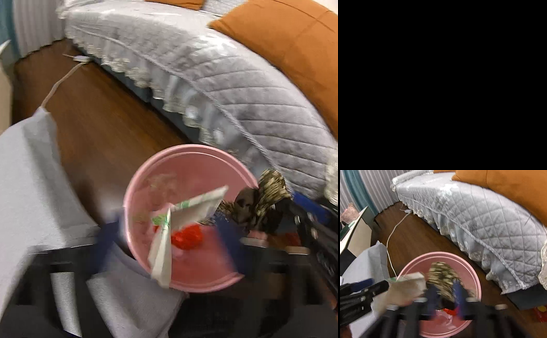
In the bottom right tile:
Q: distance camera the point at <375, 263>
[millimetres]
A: 335 mm
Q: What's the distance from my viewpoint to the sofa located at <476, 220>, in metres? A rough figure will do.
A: 0.26 m
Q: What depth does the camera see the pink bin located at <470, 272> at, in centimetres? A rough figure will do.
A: 25 cm
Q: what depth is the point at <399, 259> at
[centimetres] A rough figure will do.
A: 70 cm
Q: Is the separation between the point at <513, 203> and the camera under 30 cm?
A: Yep
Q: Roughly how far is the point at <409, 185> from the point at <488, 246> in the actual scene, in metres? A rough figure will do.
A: 0.83 m
